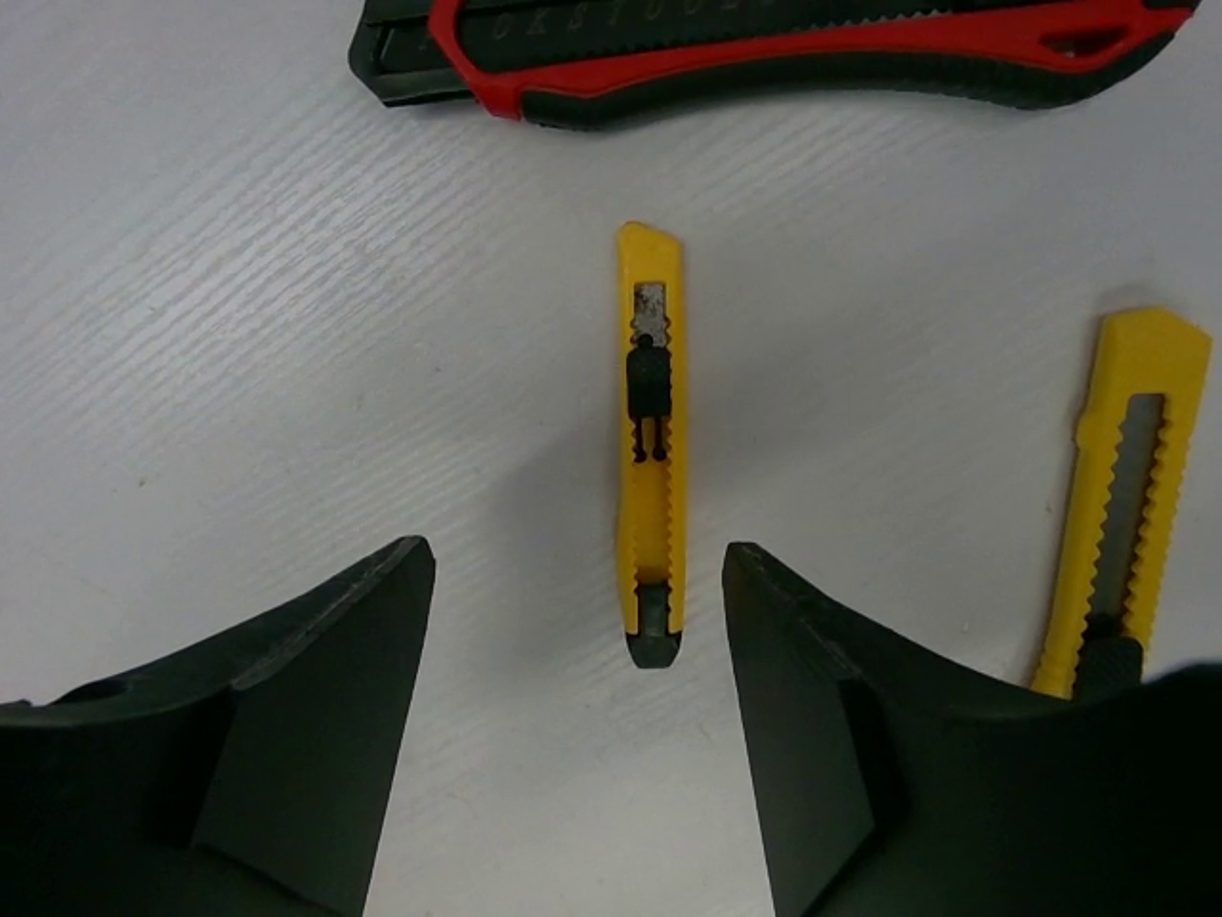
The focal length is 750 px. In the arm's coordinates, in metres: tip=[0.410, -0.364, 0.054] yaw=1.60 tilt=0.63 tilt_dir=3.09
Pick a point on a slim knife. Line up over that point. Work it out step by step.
Slim knife: at (650, 447)
Spot straight below the gripper: (573, 514)
Offset right in the image: about 0.016 m
Offset up in the image: about 0.017 m
Image right, in the arm's axes = (cos(yaw), sin(yaw)) = (cos(1.60), sin(1.60)) = (-0.029, 1.000)
Image up, in the arm's axes = (-sin(yaw), cos(yaw)) = (-1.000, -0.029)
Move = offset right * image right + offset up * image up = 0.016 * (-0.029, 1.000) + 0.017 * (-1.000, -0.029) = (-0.017, 0.016) m
New position = tip + move = (0.410, -0.364) + (-0.017, 0.016) = (0.393, -0.348) m
Length of the move = sqrt((-0.017)^2 + 0.016^2) = 0.023 m
Lined up already (within 0.02 m)? 0.023 >= 0.02, so no
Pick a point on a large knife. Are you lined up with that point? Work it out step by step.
Large knife: at (764, 46)
Spot straight below the gripper: (573, 514)
Offset right in the image: about 0.034 m
Offset up in the image: about 0.093 m
Image right, in the arm's axes = (cos(yaw), sin(yaw)) = (cos(1.60), sin(1.60)) = (-0.029, 1.000)
Image up, in the arm's axes = (-sin(yaw), cos(yaw)) = (-1.000, -0.029)
Move = offset right * image right + offset up * image up = 0.034 * (-0.029, 1.000) + 0.093 * (-1.000, -0.029) = (-0.094, 0.031) m
New position = tip + move = (0.410, -0.364) + (-0.094, 0.031) = (0.316, -0.333) m
Length of the move = sqrt((-0.094)^2 + 0.031^2) = 0.099 m
Lined up (within 0.02 m)? 0.099 >= 0.02, so no
